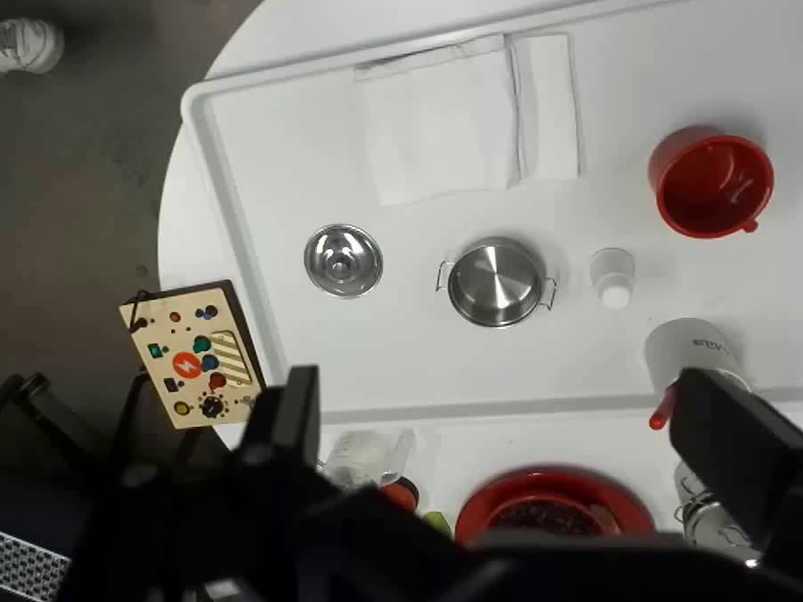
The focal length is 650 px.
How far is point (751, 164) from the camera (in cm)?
58.0
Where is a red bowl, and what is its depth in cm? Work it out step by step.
Pixel: (541, 497)
Edges: (462, 506), (638, 496)
Size in the image = √((638 − 462)² + (506 − 496)²) = 176 px
Real size ≈ 22.3 cm
Distance from the camera = focal length × real size ÷ size in the image = 650 × 22.3 ÷ 176 = 82.4 cm
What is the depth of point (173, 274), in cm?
82.5
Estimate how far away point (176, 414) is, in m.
0.916
